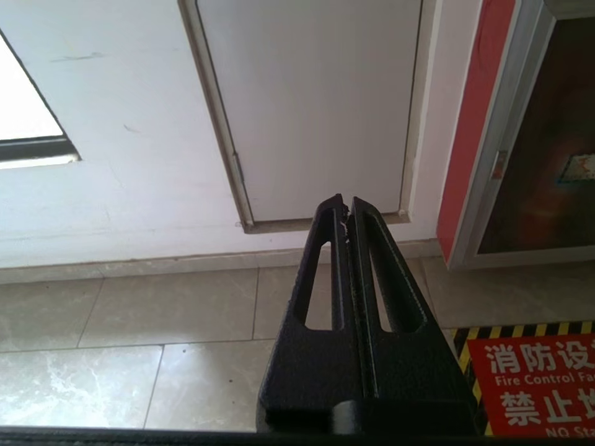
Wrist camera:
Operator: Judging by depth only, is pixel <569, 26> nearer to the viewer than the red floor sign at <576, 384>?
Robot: Yes
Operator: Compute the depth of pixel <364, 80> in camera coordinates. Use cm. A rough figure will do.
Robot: Close to 104 cm.
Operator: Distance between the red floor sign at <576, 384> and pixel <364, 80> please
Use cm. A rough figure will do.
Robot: approx 105 cm
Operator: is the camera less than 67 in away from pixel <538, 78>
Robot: Yes
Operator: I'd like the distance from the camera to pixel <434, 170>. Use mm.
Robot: It's 1213 mm away.
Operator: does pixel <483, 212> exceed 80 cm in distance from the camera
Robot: Yes
